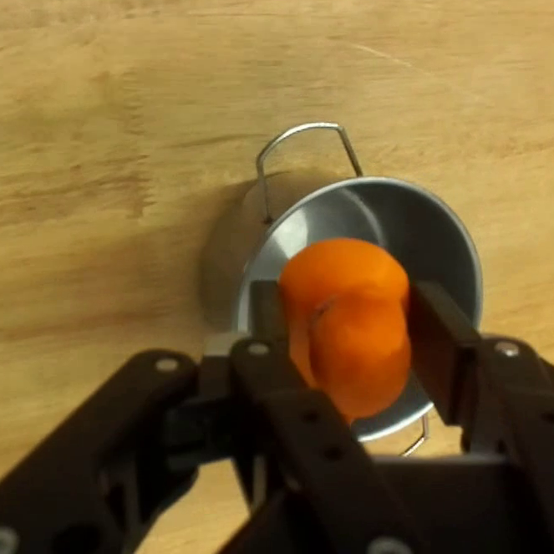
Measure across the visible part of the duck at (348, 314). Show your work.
Real size ≈ 4.7 cm
Endpoints: (336, 238), (365, 418)
Size in pixels = √((365 − 336)² + (418 − 238)²) = 182 px
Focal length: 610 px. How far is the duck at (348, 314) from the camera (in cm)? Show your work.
Depth = focal length × real size / size in pixels = 610 × 4.7 / 182 = 15.8 cm
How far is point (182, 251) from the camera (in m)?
0.26
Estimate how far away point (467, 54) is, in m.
0.28
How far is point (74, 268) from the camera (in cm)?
25.4
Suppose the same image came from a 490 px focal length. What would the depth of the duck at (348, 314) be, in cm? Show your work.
Depth = focal length × real size / size in pixels = 490 × 4.7 / 182 = 12.7 cm
